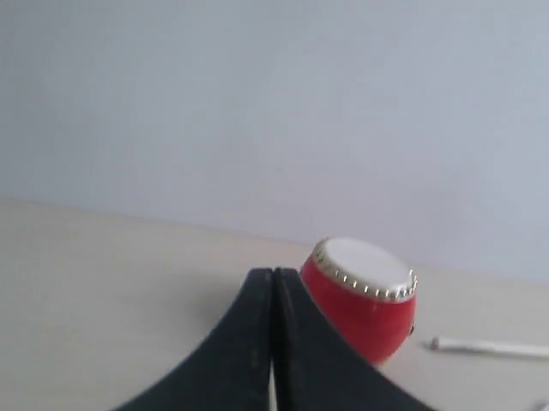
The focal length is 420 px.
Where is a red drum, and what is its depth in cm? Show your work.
Position in the image: (361, 286)
Endpoints: (317, 244), (407, 334)
Size in pixels = sqrt((407 - 317)**2 + (334 - 244)**2) = 127 px
True size ~ 14.0 cm
Depth = focal length * true size / size in pixels = 420 * 14.0 / 127 = 46.3 cm
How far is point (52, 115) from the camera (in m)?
0.617
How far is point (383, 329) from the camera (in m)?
0.455
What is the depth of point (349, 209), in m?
0.748
